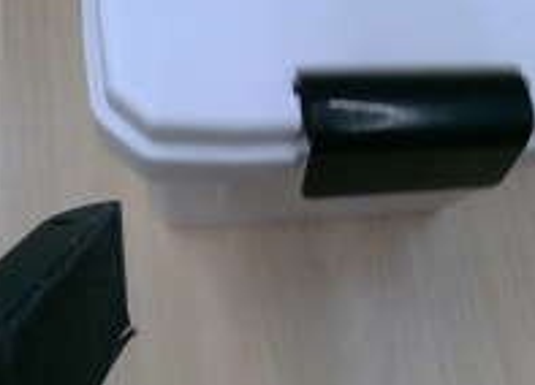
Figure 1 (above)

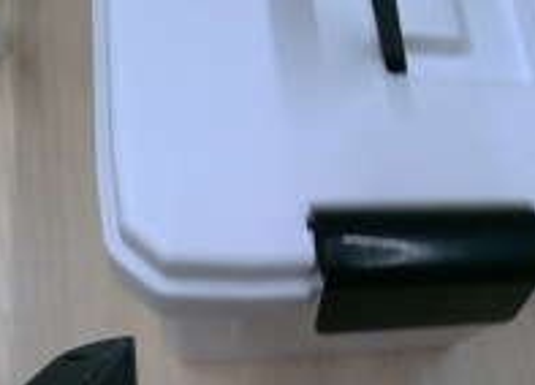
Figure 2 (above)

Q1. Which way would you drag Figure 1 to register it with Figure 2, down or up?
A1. down

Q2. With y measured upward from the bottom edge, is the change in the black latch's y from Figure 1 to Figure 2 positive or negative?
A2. negative

